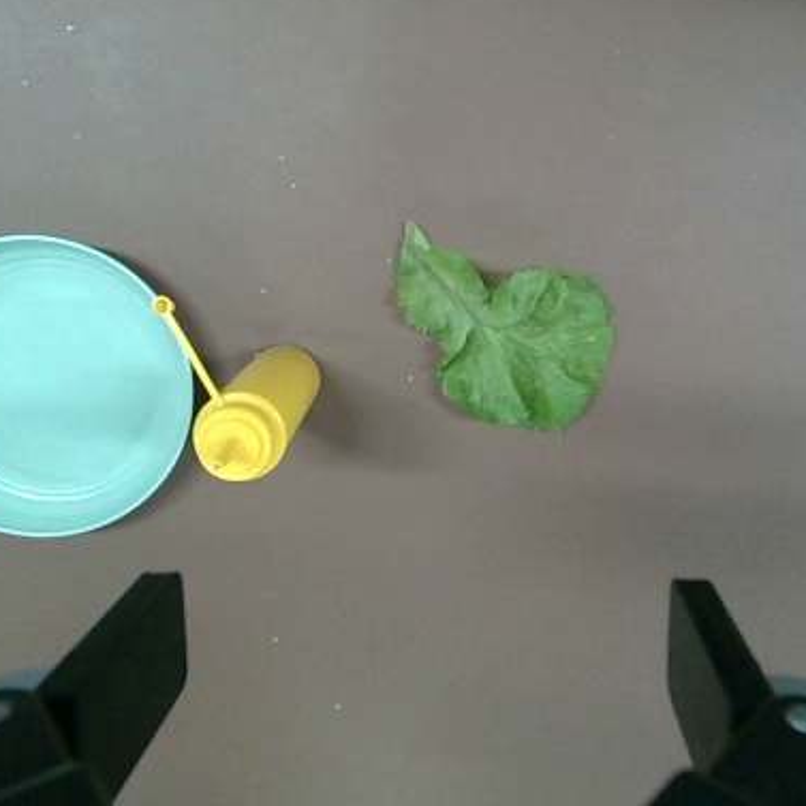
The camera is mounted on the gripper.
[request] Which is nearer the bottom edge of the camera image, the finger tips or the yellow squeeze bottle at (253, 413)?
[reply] the finger tips
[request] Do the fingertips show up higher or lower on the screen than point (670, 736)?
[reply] higher
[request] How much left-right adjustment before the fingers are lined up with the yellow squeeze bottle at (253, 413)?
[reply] 10.5 centimetres left
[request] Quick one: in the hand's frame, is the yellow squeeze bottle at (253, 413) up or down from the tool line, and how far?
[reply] 2.8 centimetres down
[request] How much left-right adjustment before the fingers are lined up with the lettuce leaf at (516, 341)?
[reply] 3.3 centimetres right
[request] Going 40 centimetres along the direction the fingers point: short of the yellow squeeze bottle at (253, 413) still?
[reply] no
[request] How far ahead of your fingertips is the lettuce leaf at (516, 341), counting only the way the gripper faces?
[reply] around 39.9 centimetres
